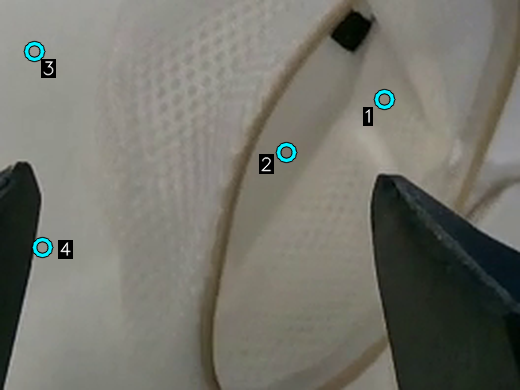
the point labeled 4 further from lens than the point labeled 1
No
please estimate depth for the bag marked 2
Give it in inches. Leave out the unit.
12.6
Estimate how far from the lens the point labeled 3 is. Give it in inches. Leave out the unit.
11.7
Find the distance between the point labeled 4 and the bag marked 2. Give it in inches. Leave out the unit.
4.1
